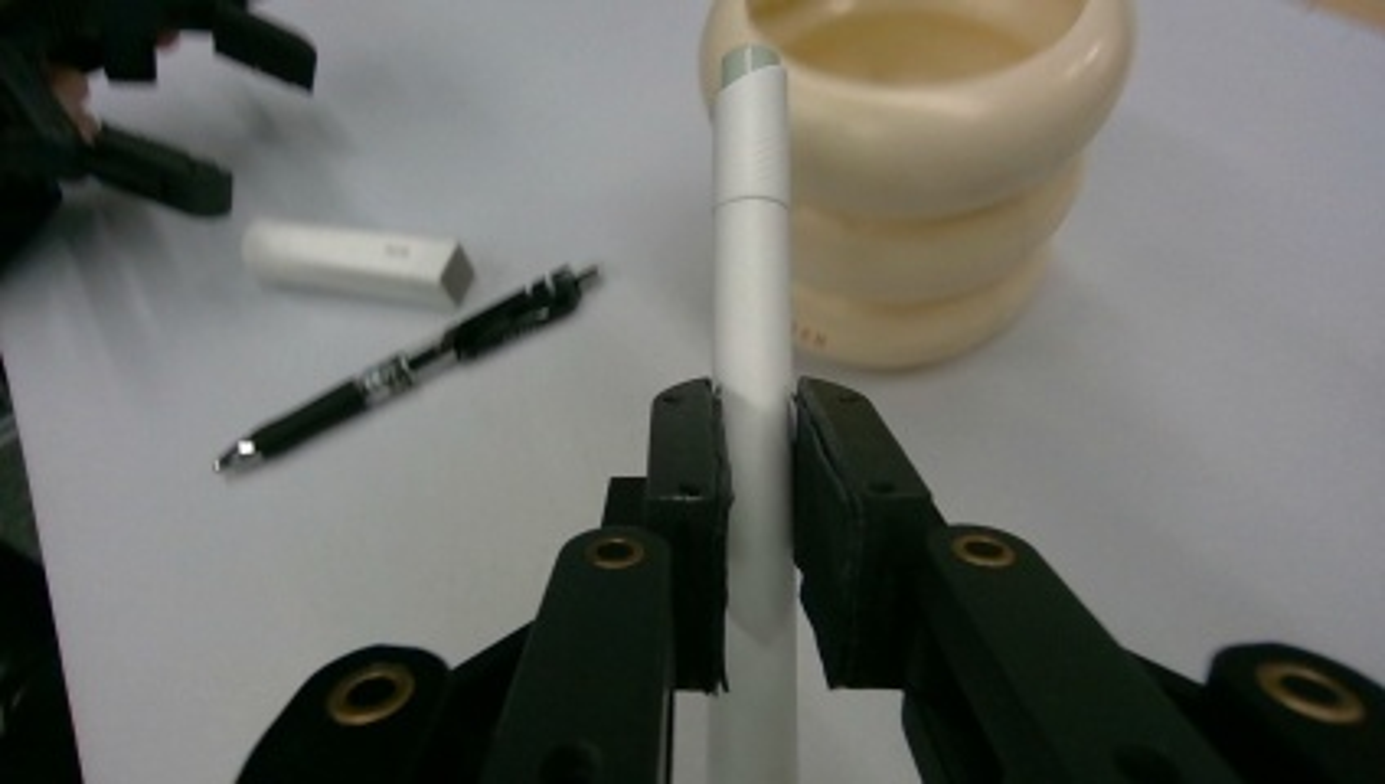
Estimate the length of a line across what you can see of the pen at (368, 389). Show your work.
Physical size: about 14.5 cm
Opposite edges: (213, 467), (596, 276)
Apparent size = sqrt((596 - 213)^2 + (467 - 276)^2) = 428 px
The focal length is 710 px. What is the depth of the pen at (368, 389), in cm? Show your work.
Depth = focal length * physical size / apparent size = 710 * 14.5 / 428 = 24.1 cm
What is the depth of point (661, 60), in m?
0.33
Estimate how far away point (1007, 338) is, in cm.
22.8
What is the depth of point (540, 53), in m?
0.35
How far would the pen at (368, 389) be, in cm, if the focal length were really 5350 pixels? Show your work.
Depth = focal length * physical size / apparent size = 5350 * 14.5 / 428 = 181.2 cm
